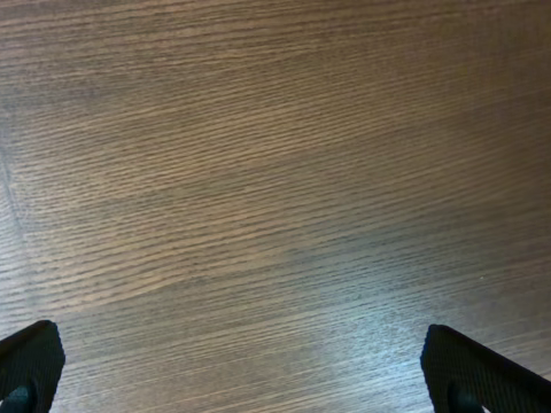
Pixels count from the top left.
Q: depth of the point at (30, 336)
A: 77 mm
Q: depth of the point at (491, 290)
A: 237 mm
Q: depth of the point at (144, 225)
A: 187 mm
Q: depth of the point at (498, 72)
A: 223 mm
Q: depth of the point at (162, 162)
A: 186 mm
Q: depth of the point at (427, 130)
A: 217 mm
